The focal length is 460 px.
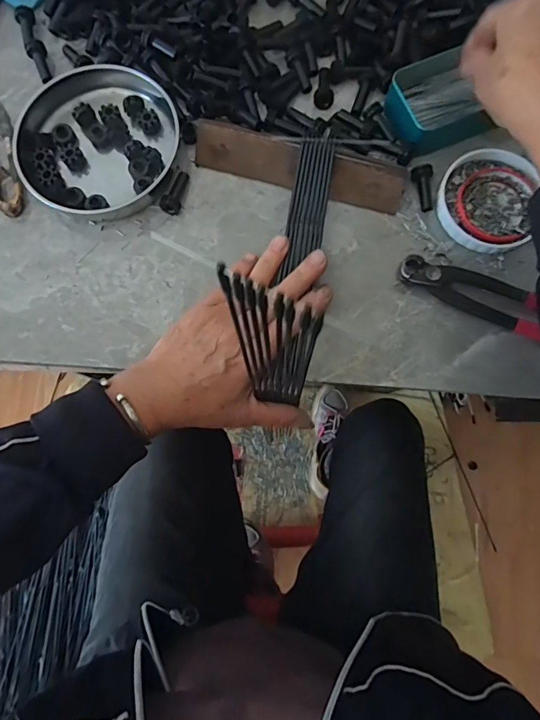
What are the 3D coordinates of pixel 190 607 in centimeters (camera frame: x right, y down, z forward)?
(-8.9, 27.7, 52.2)

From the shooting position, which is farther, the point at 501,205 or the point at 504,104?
the point at 501,205

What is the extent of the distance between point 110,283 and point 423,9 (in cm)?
38.9

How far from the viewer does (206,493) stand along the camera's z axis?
616mm

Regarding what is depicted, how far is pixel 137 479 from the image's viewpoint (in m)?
0.561

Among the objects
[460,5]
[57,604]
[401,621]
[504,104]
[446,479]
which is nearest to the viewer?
[504,104]

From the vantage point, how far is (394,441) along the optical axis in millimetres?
612

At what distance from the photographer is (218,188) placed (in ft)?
1.340

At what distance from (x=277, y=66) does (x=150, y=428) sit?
353 millimetres

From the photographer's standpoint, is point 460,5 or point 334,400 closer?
point 460,5

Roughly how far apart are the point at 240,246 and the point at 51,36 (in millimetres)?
296

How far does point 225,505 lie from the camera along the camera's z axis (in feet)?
2.119

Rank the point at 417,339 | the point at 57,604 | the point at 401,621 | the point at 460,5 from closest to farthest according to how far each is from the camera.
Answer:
the point at 417,339
the point at 460,5
the point at 401,621
the point at 57,604

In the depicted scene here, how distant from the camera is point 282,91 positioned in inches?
16.22

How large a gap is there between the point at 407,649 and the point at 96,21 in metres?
0.703

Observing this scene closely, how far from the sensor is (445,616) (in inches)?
44.66

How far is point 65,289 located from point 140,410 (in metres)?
0.143

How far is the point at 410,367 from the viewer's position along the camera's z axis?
38.1cm

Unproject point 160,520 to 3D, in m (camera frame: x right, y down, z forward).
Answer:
(-0.130, 0.190, 0.549)

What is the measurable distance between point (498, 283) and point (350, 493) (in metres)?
0.318

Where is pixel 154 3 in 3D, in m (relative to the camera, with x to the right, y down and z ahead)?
(-0.113, -0.348, 0.435)

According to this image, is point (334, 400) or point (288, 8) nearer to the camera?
point (288, 8)

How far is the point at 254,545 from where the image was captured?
0.892m
